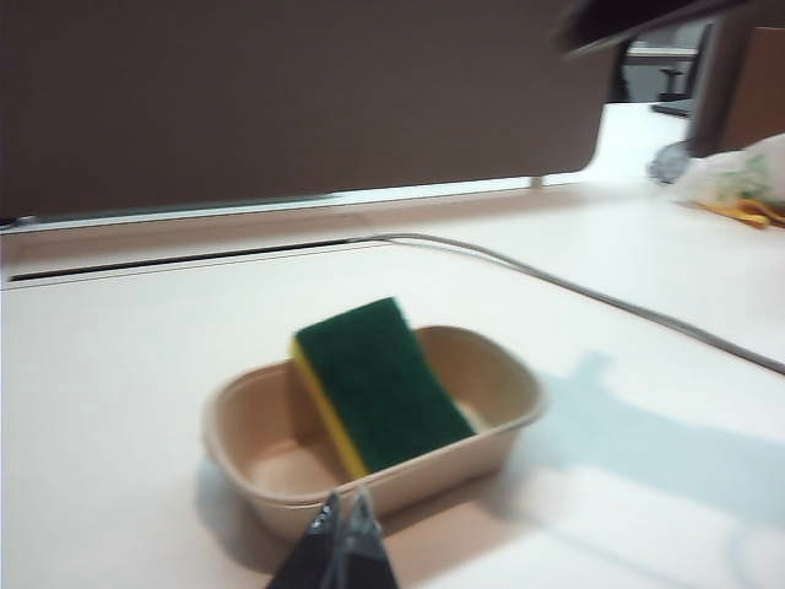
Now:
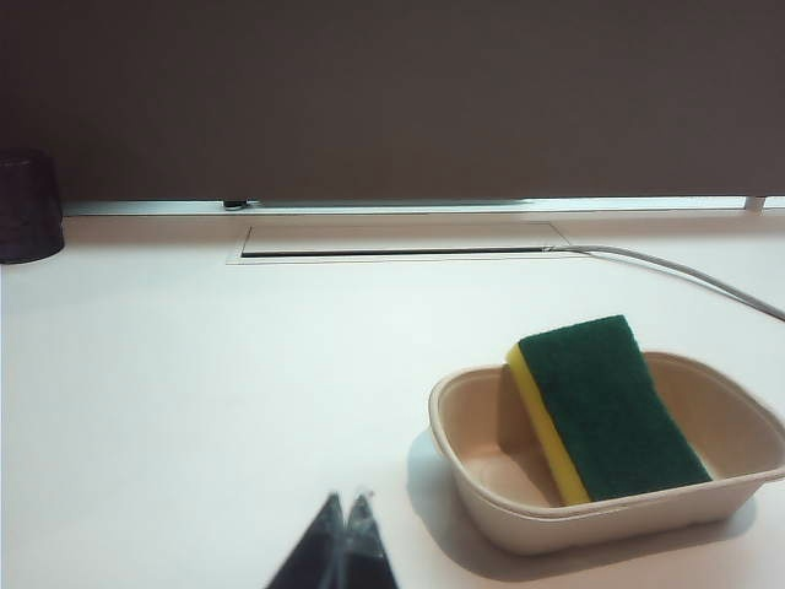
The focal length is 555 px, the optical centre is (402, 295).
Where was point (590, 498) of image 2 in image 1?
[367, 473]
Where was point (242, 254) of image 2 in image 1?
[12, 277]
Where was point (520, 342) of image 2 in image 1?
[297, 336]
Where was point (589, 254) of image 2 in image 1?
[392, 241]
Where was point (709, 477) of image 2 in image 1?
[474, 432]
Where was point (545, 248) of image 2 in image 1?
[349, 240]
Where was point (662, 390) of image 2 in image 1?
[442, 360]
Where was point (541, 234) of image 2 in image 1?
[347, 227]
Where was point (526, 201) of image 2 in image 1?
[334, 195]
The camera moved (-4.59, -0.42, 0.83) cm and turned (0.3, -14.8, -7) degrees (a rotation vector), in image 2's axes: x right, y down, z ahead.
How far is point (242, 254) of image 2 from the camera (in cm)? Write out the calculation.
Match in image 1: (12, 277)
Lens distortion: small
With the camera's turn undone = (12, 277) rotated by (-0.3, 14.8, 7) degrees = (201, 249)
Shift in x = 201 − 242 = -41 px
Pixels from centre = 201 − 402 = -201 px
Depth = (focal length × move right − pixels from centre × move ahead) ÷ shift = (555 × (-4.59) − (-201) × 0.83) ÷ (-41) = (-2547.45 − (-166.83)) ÷ (-41) = -2380.62 ÷ (-41) = 58.1 cm
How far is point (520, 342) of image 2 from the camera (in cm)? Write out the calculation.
Match in image 1: (297, 336)
Lens distortion: small
With the camera's turn undone = (297, 336) rotated by (-0.3, 14.8, 7) degrees = (437, 334)
Shift in x = 437 − 520 = -83 px
Pixels from centre = 437 − 402 = 35 px
Depth = (focal length × move right − pixels from centre × move ahead) ÷ shift = (555 × (-4.59) − 35 × 0.83) ÷ (-83) = (-2547.45 − 29.05) ÷ (-83) = -2576.5 ÷ (-83) = 31.0 cm
